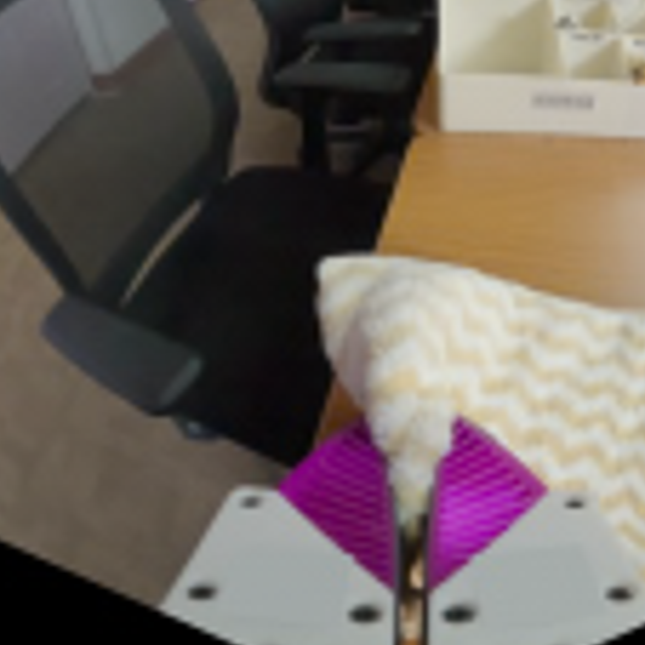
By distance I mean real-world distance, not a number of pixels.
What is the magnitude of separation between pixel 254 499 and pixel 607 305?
245 millimetres

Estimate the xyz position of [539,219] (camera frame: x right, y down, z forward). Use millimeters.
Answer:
(145, -66, 308)

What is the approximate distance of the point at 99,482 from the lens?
1.061 meters

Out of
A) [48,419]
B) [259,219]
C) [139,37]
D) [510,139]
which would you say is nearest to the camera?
[510,139]

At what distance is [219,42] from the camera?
229.2 cm

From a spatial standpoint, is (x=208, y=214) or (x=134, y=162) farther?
(x=208, y=214)

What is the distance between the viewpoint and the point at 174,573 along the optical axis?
92.5cm

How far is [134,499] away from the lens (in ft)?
3.376

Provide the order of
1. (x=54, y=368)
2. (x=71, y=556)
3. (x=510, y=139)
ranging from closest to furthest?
(x=510, y=139) < (x=71, y=556) < (x=54, y=368)

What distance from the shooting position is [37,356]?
130.1 centimetres

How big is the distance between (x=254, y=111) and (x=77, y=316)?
1.565m

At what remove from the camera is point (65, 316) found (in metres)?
0.507

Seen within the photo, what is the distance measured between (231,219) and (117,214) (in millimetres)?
222

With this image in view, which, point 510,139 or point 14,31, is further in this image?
point 14,31

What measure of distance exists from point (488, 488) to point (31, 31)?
0.728m

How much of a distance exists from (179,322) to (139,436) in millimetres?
523

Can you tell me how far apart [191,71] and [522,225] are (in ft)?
2.170

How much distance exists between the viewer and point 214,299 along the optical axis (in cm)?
74.9

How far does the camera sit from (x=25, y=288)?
1.475 metres

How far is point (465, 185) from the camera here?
33.8cm

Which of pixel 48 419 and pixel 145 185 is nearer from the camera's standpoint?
pixel 145 185

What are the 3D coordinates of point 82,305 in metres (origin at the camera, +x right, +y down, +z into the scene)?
(-0.271, -0.006, 0.514)

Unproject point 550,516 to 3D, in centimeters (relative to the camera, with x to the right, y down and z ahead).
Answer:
(4.3, 4.1, 8.8)
